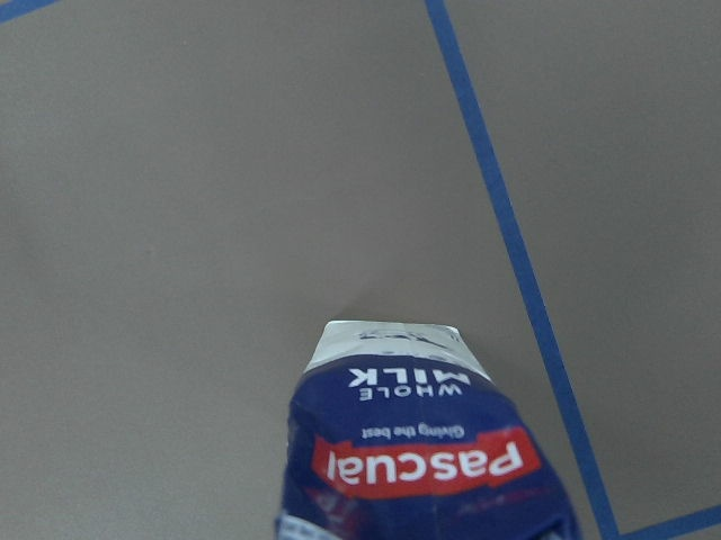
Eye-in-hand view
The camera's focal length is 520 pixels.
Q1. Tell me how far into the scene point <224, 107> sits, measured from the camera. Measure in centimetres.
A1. Maybe 29.4 centimetres.

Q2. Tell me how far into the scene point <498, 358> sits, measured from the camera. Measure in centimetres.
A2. Maybe 29.1 centimetres.

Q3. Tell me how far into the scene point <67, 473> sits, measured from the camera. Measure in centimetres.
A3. Maybe 30.5 centimetres.

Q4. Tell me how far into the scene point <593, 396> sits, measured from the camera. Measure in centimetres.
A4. Maybe 29.0 centimetres.

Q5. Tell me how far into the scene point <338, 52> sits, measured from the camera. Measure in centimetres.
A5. Maybe 29.0 centimetres.

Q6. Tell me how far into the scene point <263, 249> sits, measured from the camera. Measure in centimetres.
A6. Maybe 29.5 centimetres.

